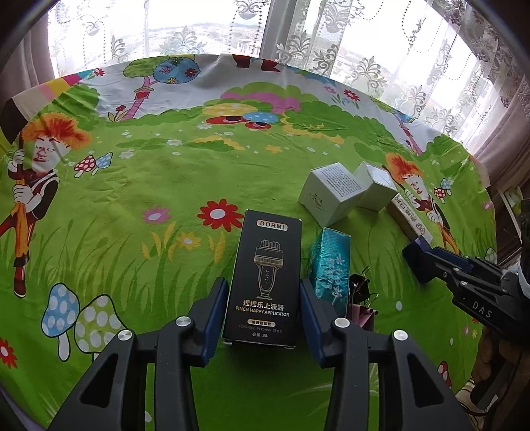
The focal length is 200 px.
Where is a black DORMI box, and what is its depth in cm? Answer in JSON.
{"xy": [262, 312], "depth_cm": 10.1}
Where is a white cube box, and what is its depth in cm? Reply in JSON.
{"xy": [380, 190], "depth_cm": 18.6}
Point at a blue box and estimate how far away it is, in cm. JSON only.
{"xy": [328, 273], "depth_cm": 12.7}
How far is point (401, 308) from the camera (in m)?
0.154
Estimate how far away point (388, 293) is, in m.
0.160
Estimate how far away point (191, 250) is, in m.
0.151
